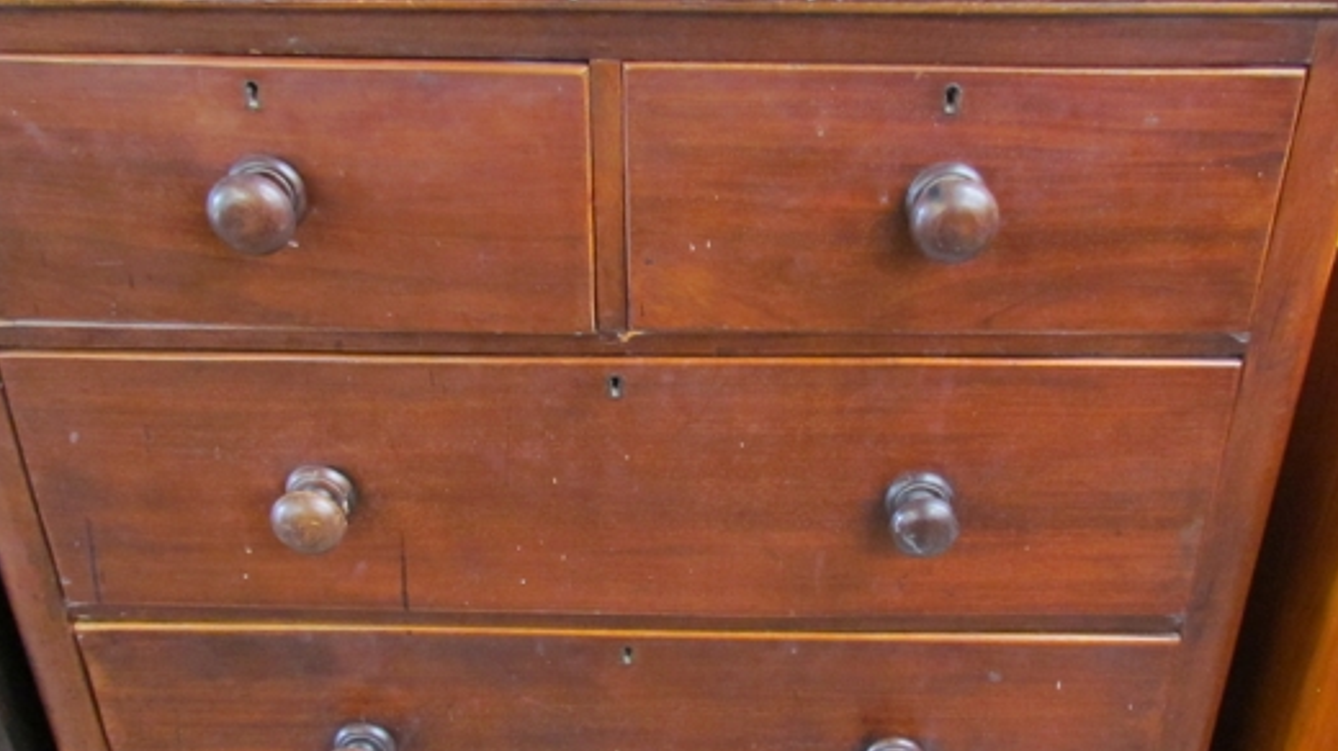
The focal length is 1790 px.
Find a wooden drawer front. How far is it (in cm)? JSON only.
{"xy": [629, 479], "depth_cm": 148.5}
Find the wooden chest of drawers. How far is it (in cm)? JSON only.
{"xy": [626, 402], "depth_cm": 144.6}
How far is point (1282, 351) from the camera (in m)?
1.43
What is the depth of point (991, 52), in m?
1.30
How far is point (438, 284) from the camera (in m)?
1.39
